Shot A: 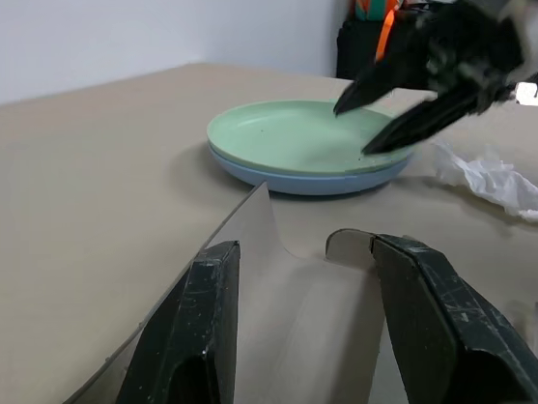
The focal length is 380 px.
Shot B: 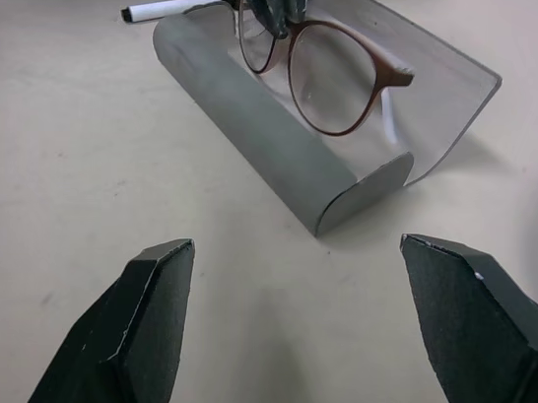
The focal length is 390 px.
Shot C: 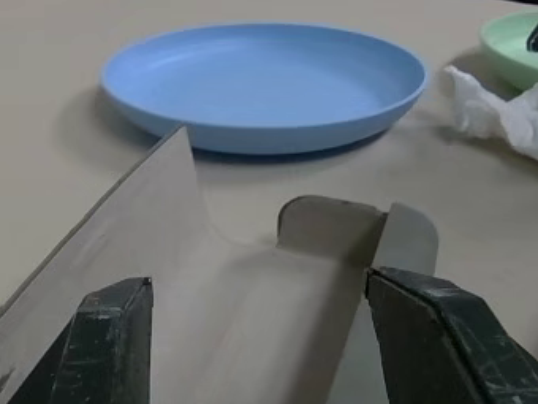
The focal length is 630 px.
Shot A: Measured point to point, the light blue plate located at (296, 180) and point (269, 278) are 0.09 m apart.
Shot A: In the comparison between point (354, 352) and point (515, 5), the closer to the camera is point (354, 352).
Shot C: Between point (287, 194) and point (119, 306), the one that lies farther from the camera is point (287, 194).
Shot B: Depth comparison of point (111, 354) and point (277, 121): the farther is point (277, 121).
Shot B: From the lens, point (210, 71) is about 0.17 m away.
